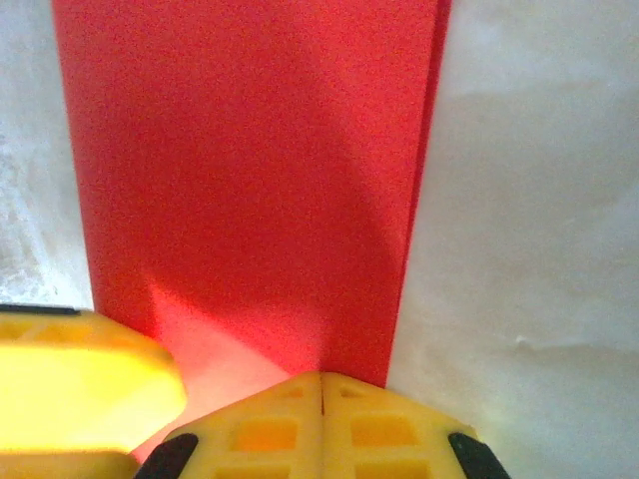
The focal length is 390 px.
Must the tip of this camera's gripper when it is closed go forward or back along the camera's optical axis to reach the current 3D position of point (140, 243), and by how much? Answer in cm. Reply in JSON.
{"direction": "forward", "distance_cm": 3.6}

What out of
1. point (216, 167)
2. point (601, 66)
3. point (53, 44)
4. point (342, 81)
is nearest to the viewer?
point (601, 66)

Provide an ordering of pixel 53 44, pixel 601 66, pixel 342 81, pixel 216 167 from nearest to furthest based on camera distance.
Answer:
pixel 601 66 < pixel 342 81 < pixel 216 167 < pixel 53 44

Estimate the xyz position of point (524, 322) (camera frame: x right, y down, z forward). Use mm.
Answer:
(32, 12, 60)

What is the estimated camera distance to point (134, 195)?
4.82 inches

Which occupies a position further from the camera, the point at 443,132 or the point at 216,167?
the point at 216,167

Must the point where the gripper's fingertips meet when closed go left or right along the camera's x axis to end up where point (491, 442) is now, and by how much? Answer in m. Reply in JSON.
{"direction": "right", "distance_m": 0.030}

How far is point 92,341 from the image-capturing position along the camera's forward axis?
9.1 centimetres

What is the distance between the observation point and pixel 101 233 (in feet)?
0.477

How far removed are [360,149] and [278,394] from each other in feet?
0.163

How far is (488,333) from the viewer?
64 millimetres

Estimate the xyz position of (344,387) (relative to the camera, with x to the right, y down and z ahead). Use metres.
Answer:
(0.005, 0.030, 0.081)

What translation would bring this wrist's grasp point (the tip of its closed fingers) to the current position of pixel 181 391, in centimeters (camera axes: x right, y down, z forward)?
(-3.5, 0.1, 0.4)

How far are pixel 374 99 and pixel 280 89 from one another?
0.021 metres

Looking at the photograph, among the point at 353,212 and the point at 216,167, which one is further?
the point at 216,167

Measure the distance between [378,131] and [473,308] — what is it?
34 millimetres

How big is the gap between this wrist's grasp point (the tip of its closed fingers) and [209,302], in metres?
0.042

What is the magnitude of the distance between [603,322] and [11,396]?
0.375 ft

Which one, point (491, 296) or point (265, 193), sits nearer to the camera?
point (491, 296)

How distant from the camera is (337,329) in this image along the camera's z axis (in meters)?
0.084

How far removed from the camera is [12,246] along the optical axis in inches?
9.98

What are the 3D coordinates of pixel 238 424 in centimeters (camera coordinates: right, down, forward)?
(-1.4, 3.2, 6.8)

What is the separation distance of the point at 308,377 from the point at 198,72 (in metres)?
0.073

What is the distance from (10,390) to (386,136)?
9.6cm

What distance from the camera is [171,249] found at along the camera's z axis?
11.8 cm

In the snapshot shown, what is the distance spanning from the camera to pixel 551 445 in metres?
0.063

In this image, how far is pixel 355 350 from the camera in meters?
0.083
